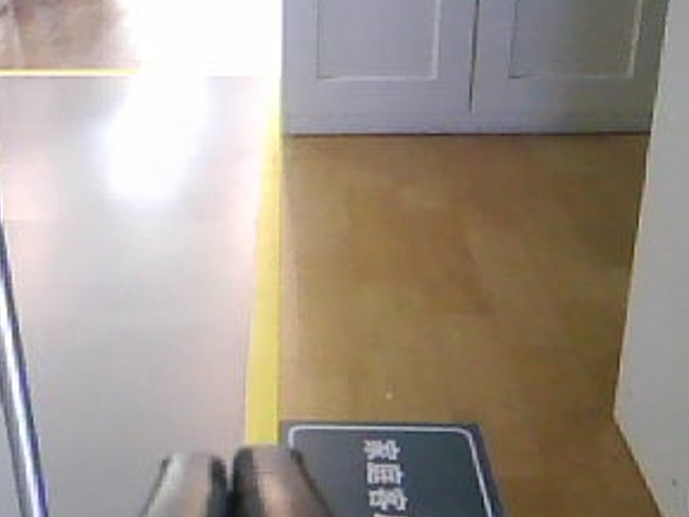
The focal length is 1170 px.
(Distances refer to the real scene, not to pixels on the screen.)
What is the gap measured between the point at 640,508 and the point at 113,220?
51.00 inches

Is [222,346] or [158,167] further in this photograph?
[158,167]

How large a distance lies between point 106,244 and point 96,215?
15.1cm

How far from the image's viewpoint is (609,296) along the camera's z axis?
7.220 ft

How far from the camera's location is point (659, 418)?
1654 millimetres

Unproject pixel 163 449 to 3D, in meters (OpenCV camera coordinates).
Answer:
(-0.269, 0.285, 1.728)

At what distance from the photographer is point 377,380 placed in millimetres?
1918

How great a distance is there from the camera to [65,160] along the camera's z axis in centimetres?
281.4

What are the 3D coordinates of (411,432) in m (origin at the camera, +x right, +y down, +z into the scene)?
(0.099, 0.261, 1.780)

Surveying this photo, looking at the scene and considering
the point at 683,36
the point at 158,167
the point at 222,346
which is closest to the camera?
the point at 683,36

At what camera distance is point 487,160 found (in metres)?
2.819

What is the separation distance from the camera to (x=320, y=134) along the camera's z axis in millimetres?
2967

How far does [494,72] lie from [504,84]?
0.129 ft

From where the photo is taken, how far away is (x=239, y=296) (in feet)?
7.123

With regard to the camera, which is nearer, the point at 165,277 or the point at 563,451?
the point at 563,451

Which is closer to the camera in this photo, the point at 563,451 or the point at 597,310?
the point at 563,451

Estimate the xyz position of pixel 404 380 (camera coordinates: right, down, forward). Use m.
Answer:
(0.095, 0.197, 1.920)

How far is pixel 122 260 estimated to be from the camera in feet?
7.572

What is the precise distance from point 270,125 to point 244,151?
0.209 meters

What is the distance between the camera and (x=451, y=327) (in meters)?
2.082

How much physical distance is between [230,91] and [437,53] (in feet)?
2.222

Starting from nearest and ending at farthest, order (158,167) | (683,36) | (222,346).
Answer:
1. (683,36)
2. (222,346)
3. (158,167)

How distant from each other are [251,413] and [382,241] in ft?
2.236
